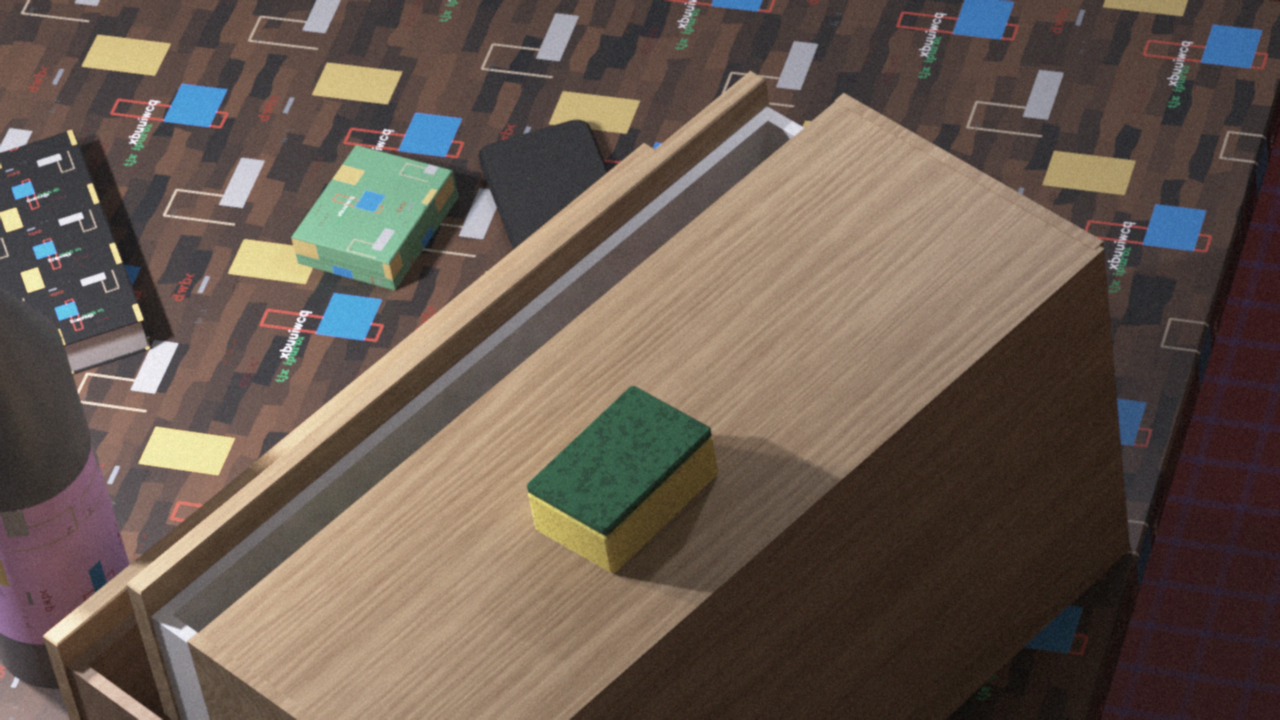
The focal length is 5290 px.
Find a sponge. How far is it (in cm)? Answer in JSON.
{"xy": [622, 478], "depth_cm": 272.7}
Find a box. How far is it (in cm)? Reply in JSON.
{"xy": [375, 217], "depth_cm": 325.0}
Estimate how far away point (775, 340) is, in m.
2.830
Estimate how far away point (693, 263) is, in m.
2.877
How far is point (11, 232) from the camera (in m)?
3.279
